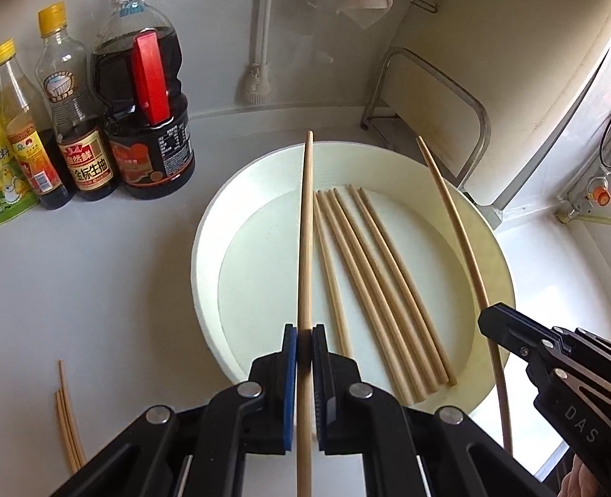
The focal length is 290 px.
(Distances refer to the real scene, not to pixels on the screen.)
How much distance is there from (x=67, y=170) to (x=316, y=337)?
389 millimetres

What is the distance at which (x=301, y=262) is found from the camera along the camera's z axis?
145 mm

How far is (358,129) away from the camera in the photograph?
18.50 inches

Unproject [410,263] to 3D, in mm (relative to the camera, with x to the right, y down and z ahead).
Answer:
(111, 16, 296)

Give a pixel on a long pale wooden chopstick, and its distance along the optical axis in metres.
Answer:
[305,236], 0.151 metres

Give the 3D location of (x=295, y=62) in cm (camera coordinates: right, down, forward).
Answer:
(-1.3, -25.9, 35.0)

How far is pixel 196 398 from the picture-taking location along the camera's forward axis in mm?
217

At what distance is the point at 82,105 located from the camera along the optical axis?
222mm

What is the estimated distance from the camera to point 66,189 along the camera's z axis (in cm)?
29.4

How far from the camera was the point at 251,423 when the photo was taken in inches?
2.60

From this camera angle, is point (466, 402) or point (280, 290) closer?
point (466, 402)

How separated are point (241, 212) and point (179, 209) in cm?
9.8

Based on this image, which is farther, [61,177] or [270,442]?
[61,177]

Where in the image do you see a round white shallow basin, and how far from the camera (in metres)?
[209, 245], 0.229 metres

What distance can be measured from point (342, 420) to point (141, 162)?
31.6cm

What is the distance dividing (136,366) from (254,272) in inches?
5.67

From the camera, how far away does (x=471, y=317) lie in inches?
10.58

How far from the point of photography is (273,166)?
0.929 feet

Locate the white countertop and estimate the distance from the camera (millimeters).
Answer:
(90, 283), 254 millimeters

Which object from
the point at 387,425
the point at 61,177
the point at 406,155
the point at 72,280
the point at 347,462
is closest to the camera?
the point at 387,425
